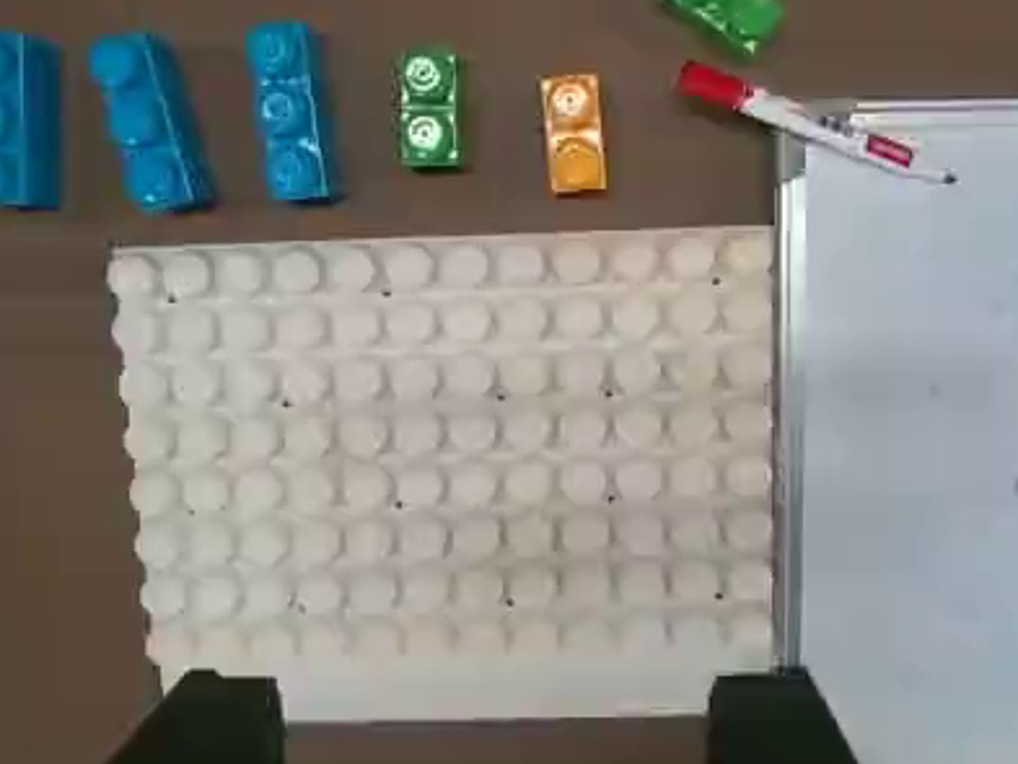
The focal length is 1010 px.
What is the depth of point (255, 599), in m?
0.593
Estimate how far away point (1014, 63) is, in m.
0.571
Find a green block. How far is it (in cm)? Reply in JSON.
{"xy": [726, 3], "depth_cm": 52.3}
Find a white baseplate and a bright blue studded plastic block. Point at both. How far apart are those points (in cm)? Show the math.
White baseplate: at (457, 475), depth ≈ 58.2 cm
Bright blue studded plastic block: at (283, 53), depth ≈ 52.8 cm
Gap across the image ≈ 24.4 cm
Depth gap = 58.2 − 52.8 = 5.4 cm
Distance = √(gap across the image² + depth gap²) = √(24.4² + 5.4²) = 25.0 cm
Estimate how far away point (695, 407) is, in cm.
56.9
